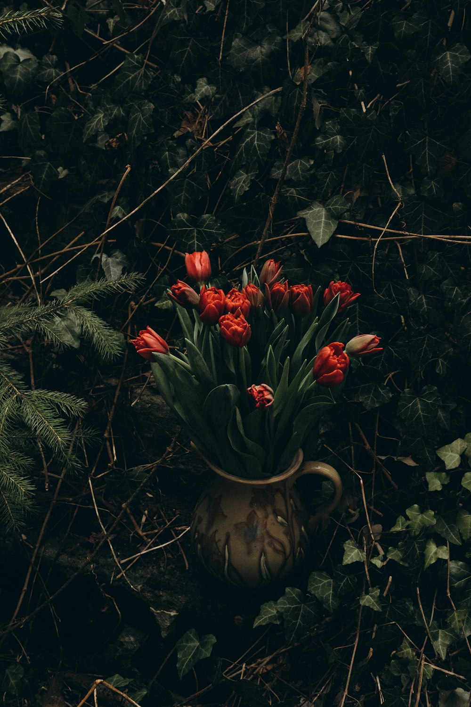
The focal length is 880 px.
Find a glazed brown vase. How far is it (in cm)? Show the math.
Location: (257, 524)
Endpoints: (200, 560), (337, 473)
Size in the image = √((337 − 200)² + (560 − 473)²) = 162 px
Physical size ≈ 20.5 cm
Distance from the camera = focal length × physical size / size in the image = 880 × 20.5 / 162 = 111.4 cm
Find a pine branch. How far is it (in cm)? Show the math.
Location: (100, 288)
Endpoints: (58, 299), (142, 278)
Size in the image = √((142 − 58)² + (299 − 278)²) = 87 px
Physical size ≈ 11.8 cm
Distance from the camera = focal length × physical size / size in the image = 880 × 11.8 / 87 = 119.4 cm
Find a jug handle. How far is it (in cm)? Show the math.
Location: (331, 477)
Endpoints: (318, 462), (325, 517)
Size in the image = √((325 − 318)² + (517 − 462)²) = 55 px
Physical size ≈ 7.1 cm
Distance from the camera = focal length × physical size / size in the image = 880 × 7.1 / 55 = 113.6 cm
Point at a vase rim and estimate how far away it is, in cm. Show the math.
Location: (254, 481)
Endpoints: (206, 463), (294, 472)
Size in the image = √((294 − 206)² + (472 − 463)²) = 88 px
Physical size ≈ 11.0 cm
Distance from the camera = focal length × physical size / size in the image = 880 × 11.0 / 88 = 110.0 cm
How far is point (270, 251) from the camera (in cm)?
128.4
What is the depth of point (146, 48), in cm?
134.2
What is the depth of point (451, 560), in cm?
113.3
